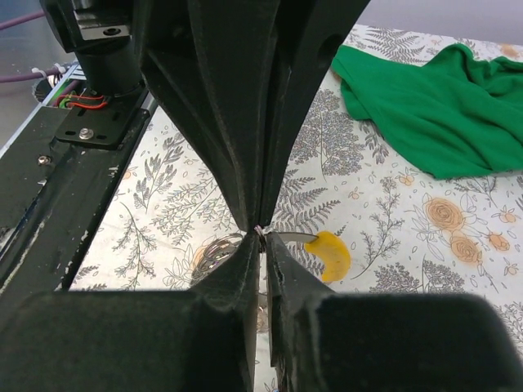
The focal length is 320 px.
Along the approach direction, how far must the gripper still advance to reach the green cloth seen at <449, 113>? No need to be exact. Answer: 9 in
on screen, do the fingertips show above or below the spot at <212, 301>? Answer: above
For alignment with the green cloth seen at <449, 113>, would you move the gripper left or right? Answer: right
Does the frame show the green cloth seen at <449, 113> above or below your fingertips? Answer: above
